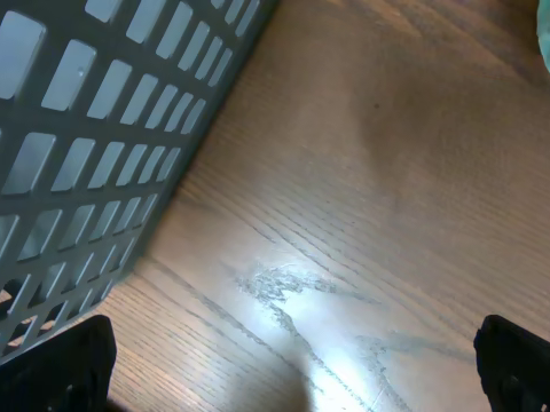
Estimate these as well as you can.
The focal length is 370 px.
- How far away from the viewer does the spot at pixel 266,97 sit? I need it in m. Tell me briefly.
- Roughly 0.289 m from the viewpoint.
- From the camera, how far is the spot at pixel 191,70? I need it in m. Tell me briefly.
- Close to 0.214 m.
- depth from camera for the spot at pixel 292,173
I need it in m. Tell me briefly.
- It's roughly 0.287 m from the lens.
